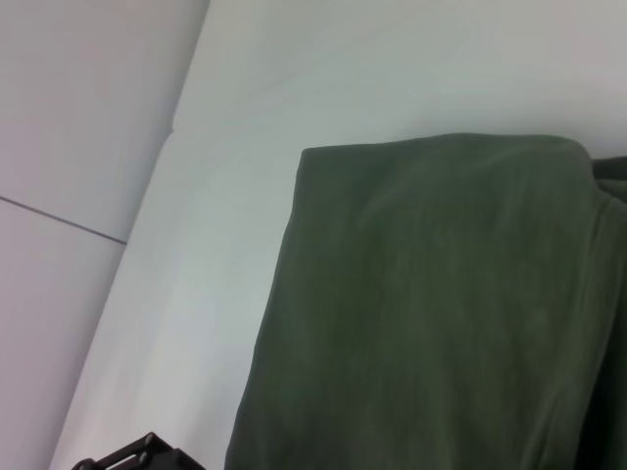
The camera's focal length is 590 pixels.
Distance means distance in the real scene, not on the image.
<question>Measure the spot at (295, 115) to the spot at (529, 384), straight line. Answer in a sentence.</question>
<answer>A string stretched from the spot at (295, 115) to the spot at (529, 384) would measure 34.5 cm.</answer>
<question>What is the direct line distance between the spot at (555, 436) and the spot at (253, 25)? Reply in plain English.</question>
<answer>Straight-line distance, the spot at (555, 436) to the spot at (253, 25): 58.9 cm.</answer>
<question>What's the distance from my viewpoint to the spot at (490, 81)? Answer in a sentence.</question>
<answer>From the lens, the spot at (490, 81) is about 35.1 cm away.</answer>
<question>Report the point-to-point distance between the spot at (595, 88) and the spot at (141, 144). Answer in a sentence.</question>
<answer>The actual distance between the spot at (595, 88) and the spot at (141, 144) is close to 67.0 cm.</answer>
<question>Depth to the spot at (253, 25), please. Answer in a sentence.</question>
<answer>Relative to the camera, the spot at (253, 25) sits at a depth of 69.9 cm.</answer>
